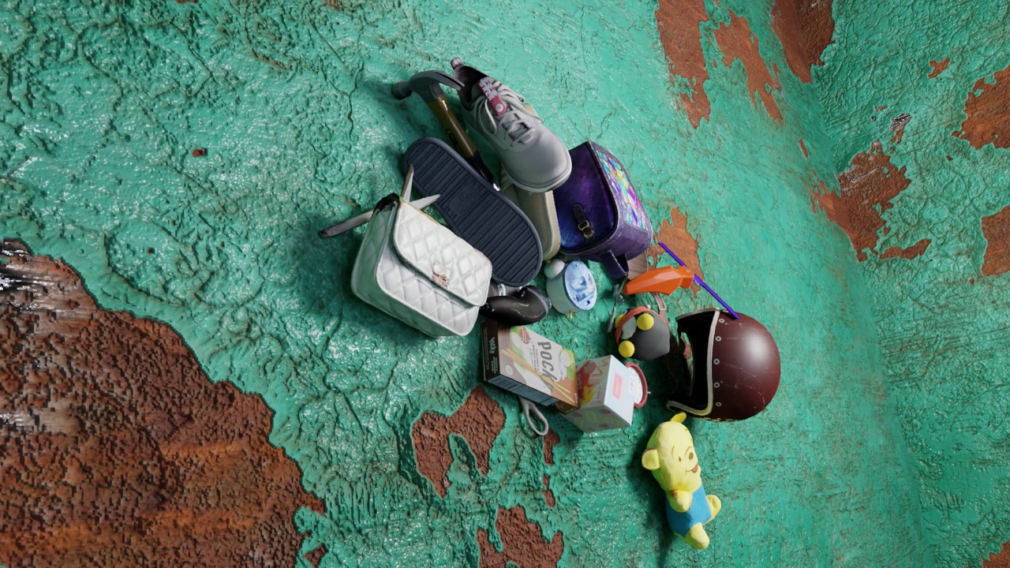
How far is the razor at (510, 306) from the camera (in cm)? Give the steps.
Opposite edges: (480, 314), (544, 295)
Physical span parallel to the image plane ≈ 9.8 cm
Span in pixels = sqrt((544 - 480)^2 + (314 - 295)^2) = 67 px
Focal length ≈ 720 px
Depth = focal length * physical span / span in pixels = 720 * 9.8 / 67 = 105.3 cm
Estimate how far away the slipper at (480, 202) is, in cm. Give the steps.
Opposite edges: (417, 140), (535, 277)
Physical span parallel to the image plane ≈ 27.0 cm
Span in pixels = sqrt((535 - 417)^2 + (277 - 140)^2) = 181 px
Depth = focal length * physical span / span in pixels = 720 * 27.0 / 181 = 107.4 cm
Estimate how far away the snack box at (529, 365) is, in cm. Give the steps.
Opposite edges: (481, 344), (577, 384)
Physical span parallel to the image plane ≈ 16.0 cm
Span in pixels = sqrt((577 - 481)^2 + (384 - 344)^2) = 104 px
Depth = focal length * physical span / span in pixels = 720 * 16.0 / 104 = 110.8 cm
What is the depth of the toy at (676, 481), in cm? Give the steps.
Opposite edges: (659, 425), (707, 547)
Physical span parallel to the image plane ≈ 23.7 cm
Span in pixels = sqrt((707 - 659)^2 + (547 - 425)^2) = 131 px
Depth = focal length * physical span / span in pixels = 720 * 23.7 / 131 = 130.3 cm
